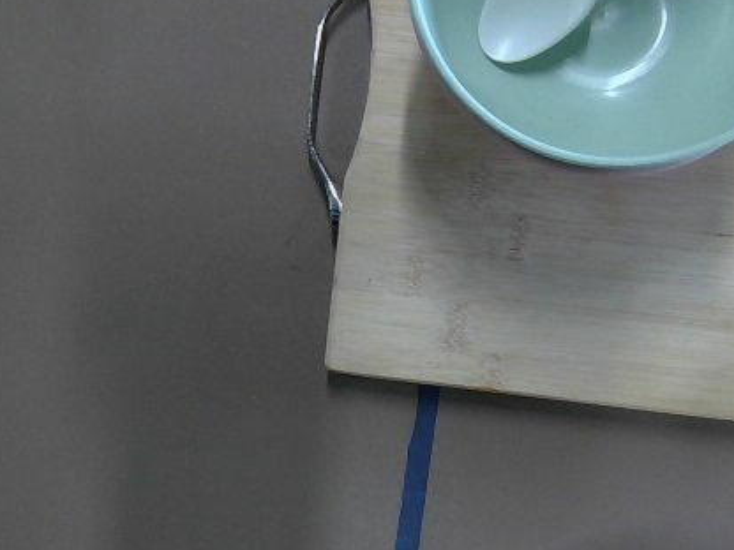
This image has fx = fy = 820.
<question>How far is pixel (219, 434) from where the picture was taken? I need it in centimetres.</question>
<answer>34.4 centimetres from the camera.</answer>
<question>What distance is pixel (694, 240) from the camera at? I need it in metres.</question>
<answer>Roughly 0.322 metres.</answer>
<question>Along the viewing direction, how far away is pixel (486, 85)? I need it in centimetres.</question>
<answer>Roughly 28.8 centimetres from the viewpoint.</answer>
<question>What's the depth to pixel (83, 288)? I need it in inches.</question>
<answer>Pixel (83, 288) sits about 13.8 inches away.</answer>
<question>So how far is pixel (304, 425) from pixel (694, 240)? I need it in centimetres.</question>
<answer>Around 17.6 centimetres, point to point.</answer>
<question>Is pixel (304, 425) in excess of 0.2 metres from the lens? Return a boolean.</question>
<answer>True</answer>
